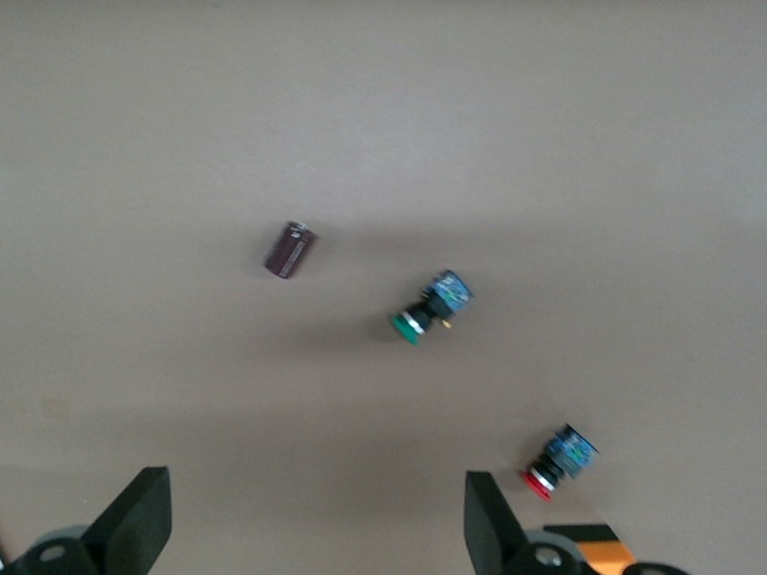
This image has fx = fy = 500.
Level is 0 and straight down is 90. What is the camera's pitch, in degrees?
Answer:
79°
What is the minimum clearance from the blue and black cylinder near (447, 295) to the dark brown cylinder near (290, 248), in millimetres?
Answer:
105 millimeters
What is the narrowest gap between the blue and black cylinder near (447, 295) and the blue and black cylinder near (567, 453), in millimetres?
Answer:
175 millimeters
